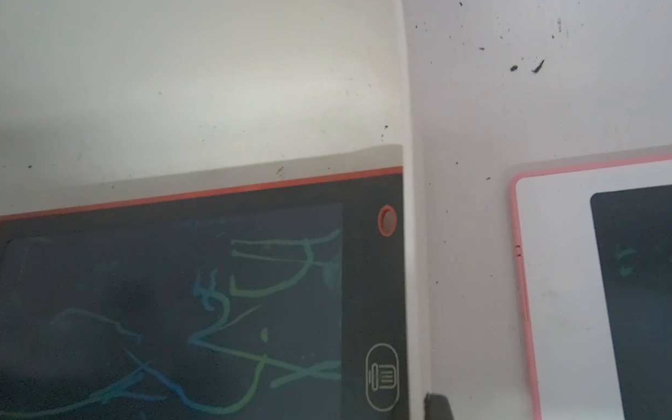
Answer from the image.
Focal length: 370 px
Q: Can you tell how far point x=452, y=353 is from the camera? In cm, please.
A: 13.4 centimetres
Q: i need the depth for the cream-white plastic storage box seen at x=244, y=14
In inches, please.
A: 5.2 inches
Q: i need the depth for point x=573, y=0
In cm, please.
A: 16.1 centimetres
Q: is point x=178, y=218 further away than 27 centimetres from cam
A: no
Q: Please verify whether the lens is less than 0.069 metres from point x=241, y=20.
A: no
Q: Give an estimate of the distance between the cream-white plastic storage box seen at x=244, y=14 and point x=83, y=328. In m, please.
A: 0.126 metres
